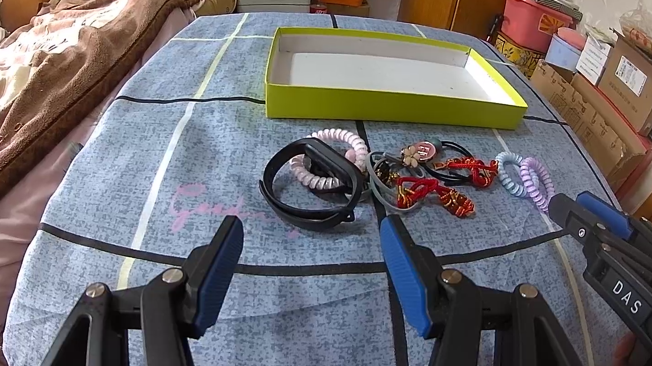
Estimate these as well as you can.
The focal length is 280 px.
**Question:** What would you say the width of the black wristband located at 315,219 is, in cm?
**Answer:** I'd put it at 6.7 centimeters.

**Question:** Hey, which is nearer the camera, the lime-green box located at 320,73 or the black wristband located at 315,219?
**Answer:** the black wristband

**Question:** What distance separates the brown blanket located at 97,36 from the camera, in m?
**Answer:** Around 0.508 meters.

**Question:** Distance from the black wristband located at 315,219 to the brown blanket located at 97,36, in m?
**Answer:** My estimate is 0.710 meters.

